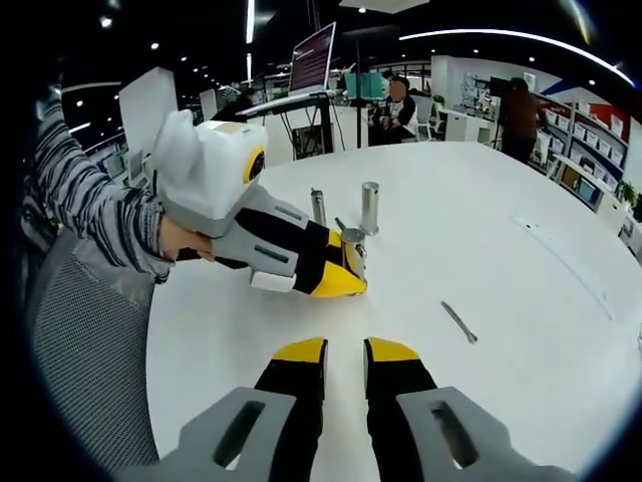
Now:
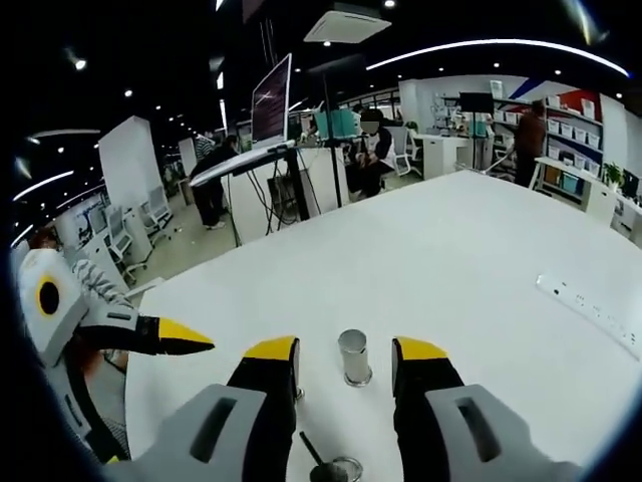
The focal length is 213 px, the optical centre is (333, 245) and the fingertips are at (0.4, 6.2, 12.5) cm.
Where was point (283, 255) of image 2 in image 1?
[308, 176]
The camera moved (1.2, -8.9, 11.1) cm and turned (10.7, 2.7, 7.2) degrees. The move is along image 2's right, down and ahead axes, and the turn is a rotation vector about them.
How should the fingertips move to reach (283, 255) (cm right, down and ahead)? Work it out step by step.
In image 1: (308, 176)
Lens distortion: too large to triangulate
Depth by eye ≈ 35.9 cm
Right of the camera ≈ -8.6 cm
Down from the camera ≈ 1.7 cm
From the fingertips = (right, down, depth) - fingertips = (-8.6, 1.7, 35.9) - (0.4, 6.2, 12.5) = (-9.0, -4.5, 23.4) cm
Between the fingers? no
